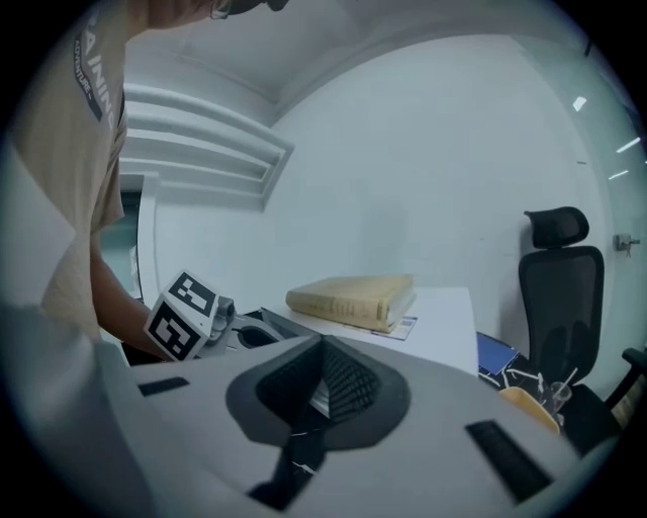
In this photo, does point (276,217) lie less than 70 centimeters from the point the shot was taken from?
No.
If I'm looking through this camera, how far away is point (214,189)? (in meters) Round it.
1.06 meters.
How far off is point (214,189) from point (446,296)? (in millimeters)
1560 millimeters.
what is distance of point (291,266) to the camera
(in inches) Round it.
46 inches.
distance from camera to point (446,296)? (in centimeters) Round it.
25 centimeters.
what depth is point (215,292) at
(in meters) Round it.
0.18 meters.
